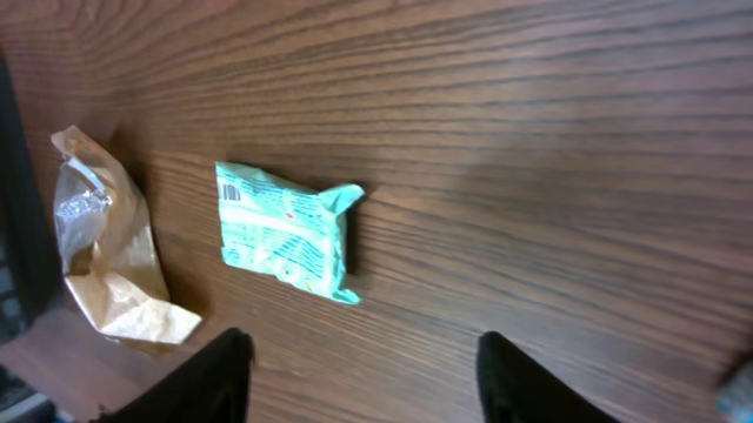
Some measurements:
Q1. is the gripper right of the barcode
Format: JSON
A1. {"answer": true}

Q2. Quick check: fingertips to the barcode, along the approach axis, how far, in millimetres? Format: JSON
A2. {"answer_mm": 161}

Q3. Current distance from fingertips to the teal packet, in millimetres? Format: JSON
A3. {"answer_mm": 151}

